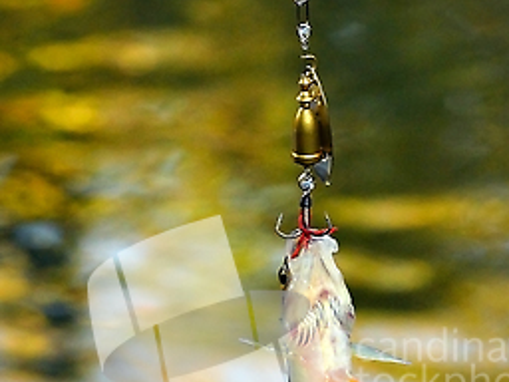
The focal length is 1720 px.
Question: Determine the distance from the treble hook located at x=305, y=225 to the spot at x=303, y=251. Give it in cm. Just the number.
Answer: 0.7

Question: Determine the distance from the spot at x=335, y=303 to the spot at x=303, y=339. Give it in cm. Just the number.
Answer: 1.3

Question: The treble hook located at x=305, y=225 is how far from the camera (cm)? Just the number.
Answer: 46.5

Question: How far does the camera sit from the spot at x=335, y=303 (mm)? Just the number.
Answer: 463

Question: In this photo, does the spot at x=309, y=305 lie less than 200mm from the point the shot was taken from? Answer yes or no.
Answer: No

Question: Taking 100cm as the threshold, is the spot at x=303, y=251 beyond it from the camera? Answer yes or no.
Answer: No

